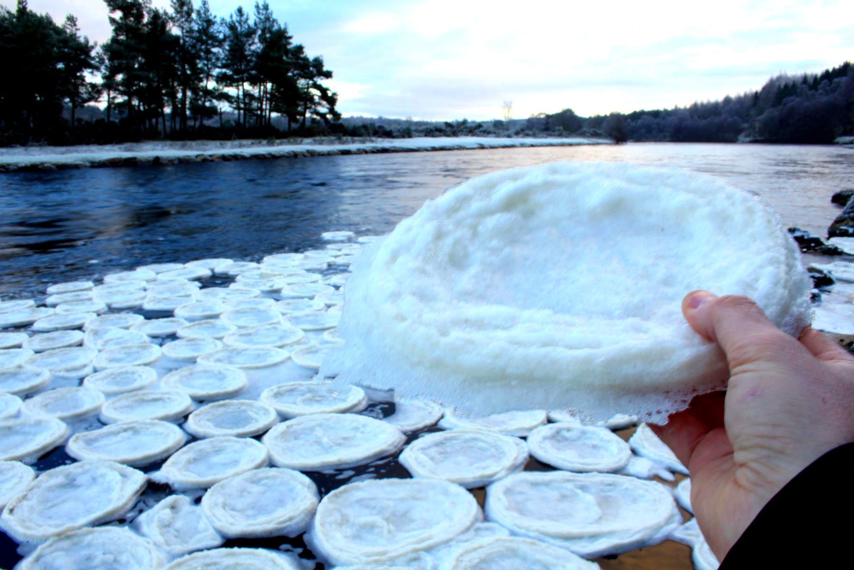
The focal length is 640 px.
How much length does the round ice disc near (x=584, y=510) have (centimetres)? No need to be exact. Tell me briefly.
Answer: 28 centimetres end to end.
